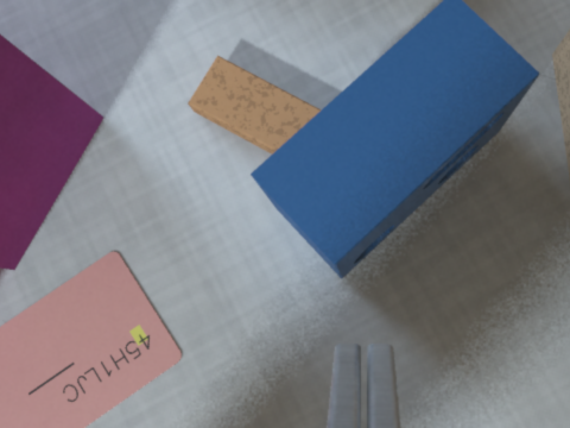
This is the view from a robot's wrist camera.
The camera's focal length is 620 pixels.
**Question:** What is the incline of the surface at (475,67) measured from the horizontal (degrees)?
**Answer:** 0

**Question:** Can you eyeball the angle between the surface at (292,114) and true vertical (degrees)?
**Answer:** 90

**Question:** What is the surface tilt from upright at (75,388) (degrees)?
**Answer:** 90

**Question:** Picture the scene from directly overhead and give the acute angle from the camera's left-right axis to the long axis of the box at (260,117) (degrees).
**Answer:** 30

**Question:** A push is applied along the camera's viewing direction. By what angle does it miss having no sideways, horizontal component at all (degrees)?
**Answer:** 12

